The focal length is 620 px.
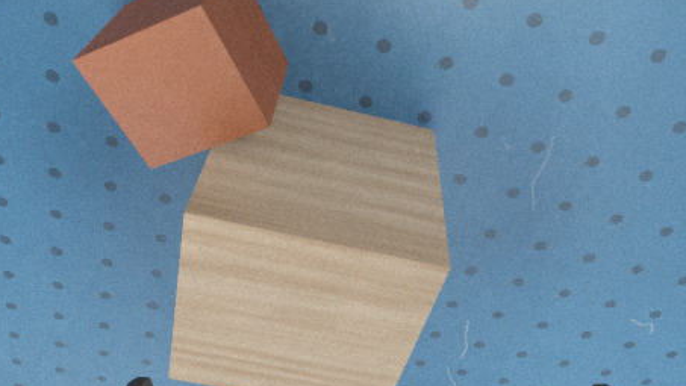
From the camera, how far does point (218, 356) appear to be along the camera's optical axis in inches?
5.35

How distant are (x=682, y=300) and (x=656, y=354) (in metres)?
0.026

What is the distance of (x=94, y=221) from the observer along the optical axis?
0.181 m

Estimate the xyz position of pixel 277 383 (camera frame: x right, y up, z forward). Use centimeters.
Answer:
(-1.5, -4.3, 14.1)

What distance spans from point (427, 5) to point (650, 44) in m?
0.052

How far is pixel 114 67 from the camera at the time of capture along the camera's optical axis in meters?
0.118

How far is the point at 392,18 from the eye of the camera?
0.140 meters

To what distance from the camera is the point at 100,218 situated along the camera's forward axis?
0.592 ft

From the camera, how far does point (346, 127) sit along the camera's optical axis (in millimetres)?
148

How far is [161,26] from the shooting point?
112 millimetres

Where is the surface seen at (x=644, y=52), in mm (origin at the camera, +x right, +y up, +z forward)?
(69, 32, 141)

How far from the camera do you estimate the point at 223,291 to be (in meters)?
0.123
